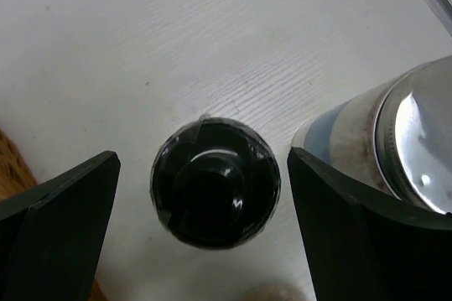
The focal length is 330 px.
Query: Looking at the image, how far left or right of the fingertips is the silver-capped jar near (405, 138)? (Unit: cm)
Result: 6.5 centimetres to the right
